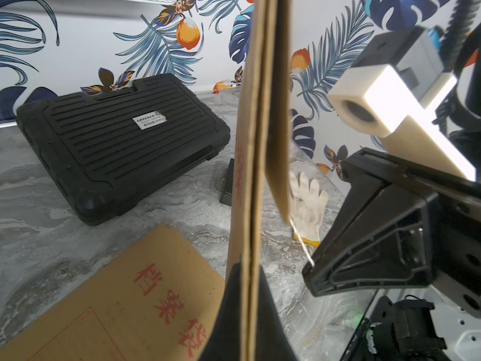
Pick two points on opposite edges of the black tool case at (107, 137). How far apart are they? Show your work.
Actual span ≈ 36.1 cm
Opposite edges: (49, 174), (187, 87)
Span in pixels = √((187 - 49)² + (174 - 87)²) = 163 px
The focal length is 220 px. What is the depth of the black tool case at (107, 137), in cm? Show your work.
Distance from the camera = focal length · actual span / span in pixels = 220 · 36.1 / 163 = 48.7 cm
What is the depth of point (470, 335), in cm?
31.9
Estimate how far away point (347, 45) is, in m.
0.641
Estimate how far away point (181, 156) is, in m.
0.483
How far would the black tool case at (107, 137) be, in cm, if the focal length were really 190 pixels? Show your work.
Distance from the camera = focal length · actual span / span in pixels = 190 · 36.1 / 163 = 42.1 cm
